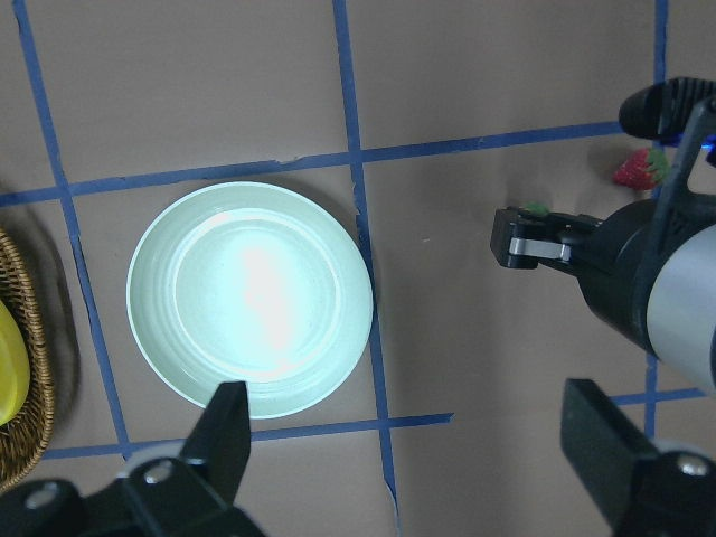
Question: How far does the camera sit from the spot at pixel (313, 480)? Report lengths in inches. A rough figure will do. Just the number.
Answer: 19

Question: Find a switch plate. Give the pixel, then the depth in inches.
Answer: not in this picture

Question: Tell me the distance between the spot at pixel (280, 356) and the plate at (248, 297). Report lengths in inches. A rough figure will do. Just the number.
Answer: 2

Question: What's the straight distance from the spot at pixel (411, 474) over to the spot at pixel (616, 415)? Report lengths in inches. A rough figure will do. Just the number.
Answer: 16

